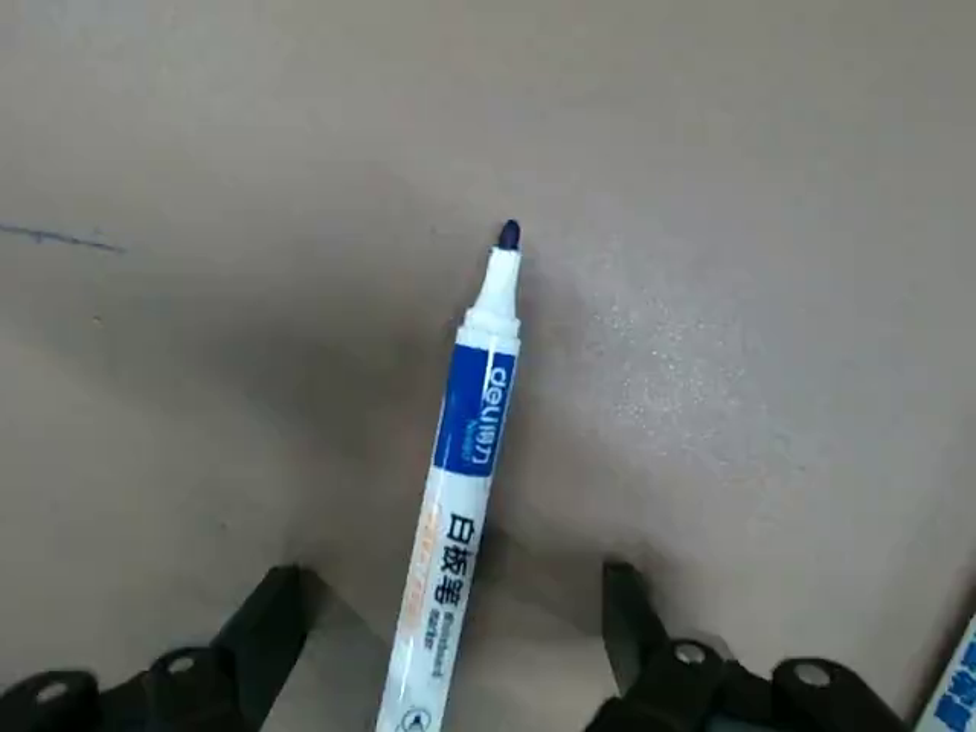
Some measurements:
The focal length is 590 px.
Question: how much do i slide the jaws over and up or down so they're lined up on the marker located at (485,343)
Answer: right 0.8 cm, then up 6.3 cm

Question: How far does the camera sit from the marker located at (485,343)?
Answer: ~13.1 cm

